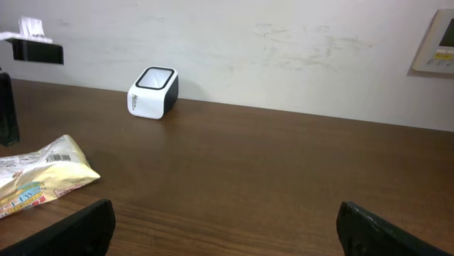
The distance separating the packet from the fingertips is 31.7 cm.
